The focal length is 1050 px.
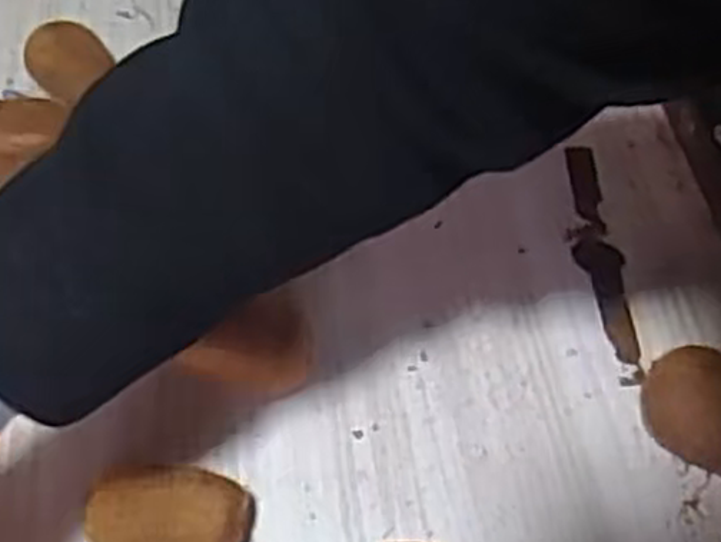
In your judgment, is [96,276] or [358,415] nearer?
[96,276]

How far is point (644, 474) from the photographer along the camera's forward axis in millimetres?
547

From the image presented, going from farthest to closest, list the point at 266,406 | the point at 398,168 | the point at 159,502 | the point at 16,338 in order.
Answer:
the point at 266,406 > the point at 159,502 > the point at 398,168 > the point at 16,338

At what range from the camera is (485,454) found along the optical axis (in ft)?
1.789

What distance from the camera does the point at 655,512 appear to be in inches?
21.00

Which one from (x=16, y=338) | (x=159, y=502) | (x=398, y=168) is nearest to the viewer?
(x=16, y=338)

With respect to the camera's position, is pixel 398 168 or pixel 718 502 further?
pixel 718 502

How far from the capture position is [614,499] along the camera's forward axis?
0.537 meters

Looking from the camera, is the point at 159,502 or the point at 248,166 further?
the point at 159,502

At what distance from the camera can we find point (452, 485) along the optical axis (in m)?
0.534

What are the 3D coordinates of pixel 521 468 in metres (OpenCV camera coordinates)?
(0.080, 0.098, 0.542)

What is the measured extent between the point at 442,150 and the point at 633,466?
250 millimetres

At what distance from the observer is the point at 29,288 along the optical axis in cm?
33.8

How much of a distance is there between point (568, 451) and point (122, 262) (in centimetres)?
29.3

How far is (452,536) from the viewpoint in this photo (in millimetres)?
518

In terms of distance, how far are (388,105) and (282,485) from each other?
23.8 cm

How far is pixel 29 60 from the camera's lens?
25.23 inches

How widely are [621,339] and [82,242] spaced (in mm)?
356

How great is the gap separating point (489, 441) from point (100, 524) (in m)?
0.201

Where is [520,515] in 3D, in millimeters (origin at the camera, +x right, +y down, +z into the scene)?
(77, 119, 527)

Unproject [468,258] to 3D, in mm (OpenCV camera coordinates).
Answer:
(63, -8, 629)

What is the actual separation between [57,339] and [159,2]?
427 mm

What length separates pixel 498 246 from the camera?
24.85 inches
